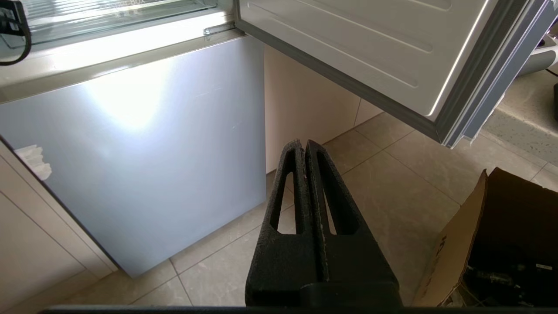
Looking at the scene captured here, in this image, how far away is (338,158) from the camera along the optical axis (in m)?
1.473

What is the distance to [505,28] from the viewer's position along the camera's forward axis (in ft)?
1.022

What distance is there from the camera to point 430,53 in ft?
1.285

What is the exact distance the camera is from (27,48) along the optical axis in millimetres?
517

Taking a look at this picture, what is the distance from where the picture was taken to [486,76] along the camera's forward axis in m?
0.349

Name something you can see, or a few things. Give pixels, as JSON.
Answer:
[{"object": "floor", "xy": [392, 196]}]

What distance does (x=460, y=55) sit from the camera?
1.181 feet

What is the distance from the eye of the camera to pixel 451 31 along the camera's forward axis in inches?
14.10
